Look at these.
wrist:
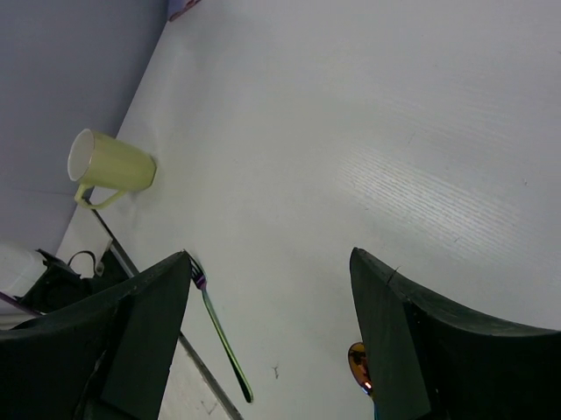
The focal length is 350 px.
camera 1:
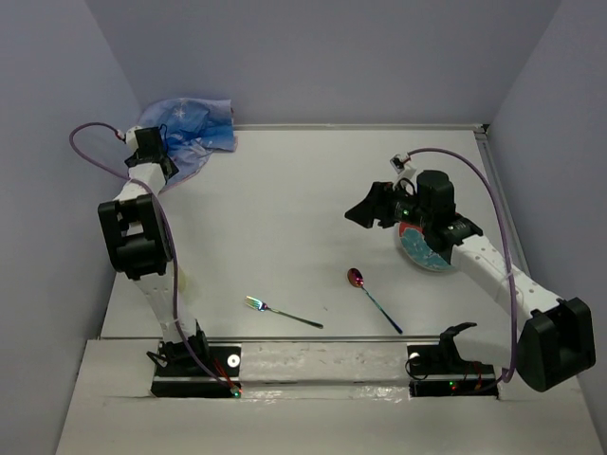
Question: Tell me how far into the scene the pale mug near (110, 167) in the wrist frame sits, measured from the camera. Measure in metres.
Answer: About 0.513 m from the camera.

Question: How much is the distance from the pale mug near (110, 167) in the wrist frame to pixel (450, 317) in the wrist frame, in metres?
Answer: Somewhere around 0.533 m.

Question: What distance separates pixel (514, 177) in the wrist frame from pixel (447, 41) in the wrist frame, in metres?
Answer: It's about 0.143 m.

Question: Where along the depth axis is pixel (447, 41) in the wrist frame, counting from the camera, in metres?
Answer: Maybe 0.317 m.

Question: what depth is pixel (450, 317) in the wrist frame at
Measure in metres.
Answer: Depth: 0.077 m.

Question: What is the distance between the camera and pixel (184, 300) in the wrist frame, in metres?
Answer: That's 0.139 m.

